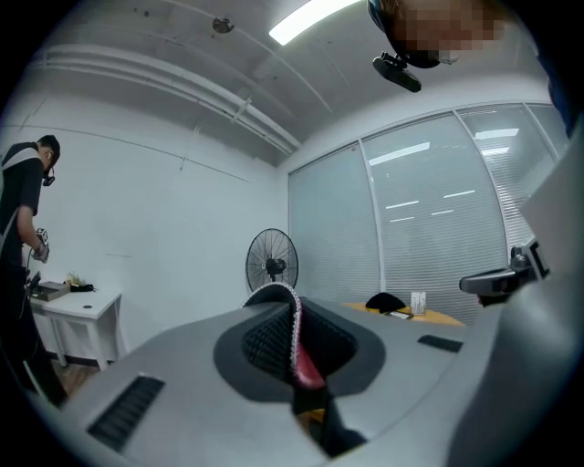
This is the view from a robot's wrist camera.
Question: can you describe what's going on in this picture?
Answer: it's a wide fisheye view inside a white-walled room with long bright ceiling lights and big glass panels on the right. a person in dark clothes stands on the left looking down at something in their hands, and another person's blurred face is partly visible at the top right. a big grey gripper-like piece fills the bottom of the view.

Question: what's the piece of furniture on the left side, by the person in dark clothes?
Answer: a white table

Question: Give me the depth of the standing fan @ (x=271, y=260). Measure in cm. Use a full sentence.
Answer: From where the picture was taken, the standing fan @ (x=271, y=260) is about 133.6 centimetres away.

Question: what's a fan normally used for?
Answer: moving air to cool people down

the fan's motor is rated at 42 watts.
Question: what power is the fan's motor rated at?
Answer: the fan's motor is rated at 42 watts.

